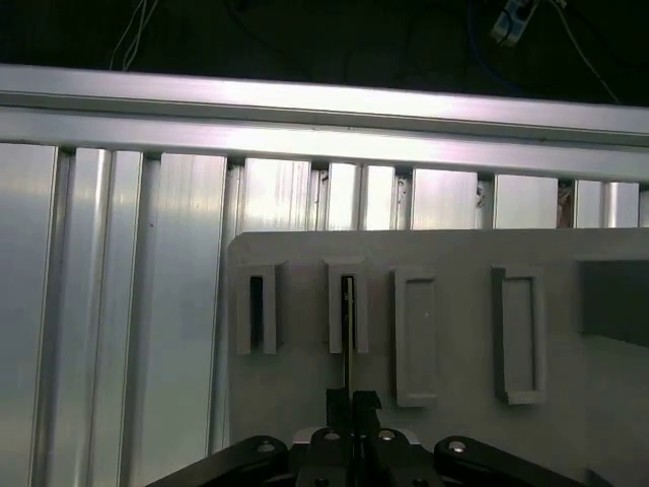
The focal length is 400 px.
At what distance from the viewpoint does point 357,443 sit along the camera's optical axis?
120 mm

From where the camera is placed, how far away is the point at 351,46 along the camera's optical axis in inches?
40.65

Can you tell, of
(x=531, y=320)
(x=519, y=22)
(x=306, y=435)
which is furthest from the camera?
(x=519, y=22)

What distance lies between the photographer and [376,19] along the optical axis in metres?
1.036

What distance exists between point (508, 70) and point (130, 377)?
45.42 inches

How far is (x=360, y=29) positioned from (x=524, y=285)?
1.041 m

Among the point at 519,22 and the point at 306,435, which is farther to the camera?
the point at 519,22

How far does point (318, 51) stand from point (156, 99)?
95.5cm

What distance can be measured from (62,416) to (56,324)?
0.042m

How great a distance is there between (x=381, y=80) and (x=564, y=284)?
0.961 metres

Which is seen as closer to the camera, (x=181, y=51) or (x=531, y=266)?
(x=531, y=266)

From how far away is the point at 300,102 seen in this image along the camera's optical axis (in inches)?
7.46

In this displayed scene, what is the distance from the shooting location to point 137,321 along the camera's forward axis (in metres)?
0.187

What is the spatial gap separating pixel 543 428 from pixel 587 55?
1210 millimetres

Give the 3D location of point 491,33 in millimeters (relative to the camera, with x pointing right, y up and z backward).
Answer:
(440, 563, -1038)

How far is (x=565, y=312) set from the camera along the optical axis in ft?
0.596

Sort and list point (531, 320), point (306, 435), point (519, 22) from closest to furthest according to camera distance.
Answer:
point (306, 435)
point (531, 320)
point (519, 22)

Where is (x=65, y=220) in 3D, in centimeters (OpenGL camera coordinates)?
(-12.2, 1.4, -18.8)

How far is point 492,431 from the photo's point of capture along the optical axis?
180 mm

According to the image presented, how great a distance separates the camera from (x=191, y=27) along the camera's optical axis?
1037 millimetres

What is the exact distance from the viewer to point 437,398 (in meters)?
0.170

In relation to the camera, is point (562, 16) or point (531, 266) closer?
point (531, 266)

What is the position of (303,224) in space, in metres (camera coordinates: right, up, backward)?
(-0.009, 0.012, -0.189)
